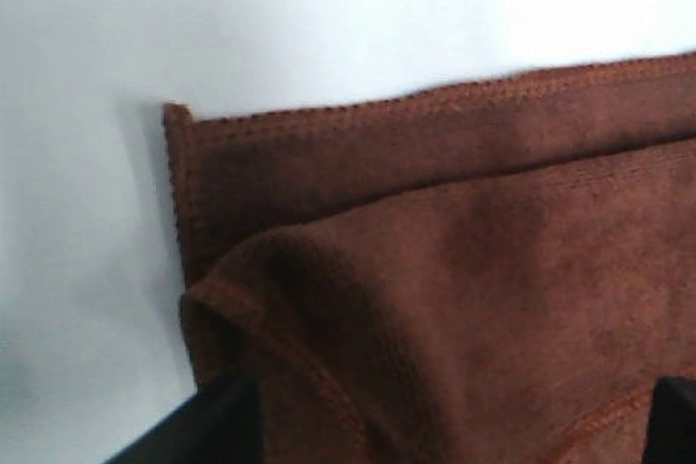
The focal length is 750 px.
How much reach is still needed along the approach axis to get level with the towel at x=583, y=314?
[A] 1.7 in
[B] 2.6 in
B
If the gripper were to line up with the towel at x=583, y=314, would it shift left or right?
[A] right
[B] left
A
